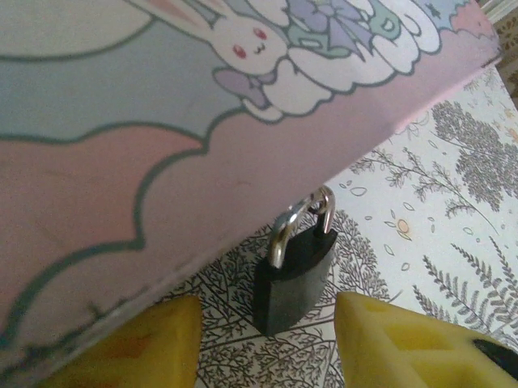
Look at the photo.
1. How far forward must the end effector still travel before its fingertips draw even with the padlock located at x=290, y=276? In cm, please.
Roughly 0.7 centimetres ahead of the tips.
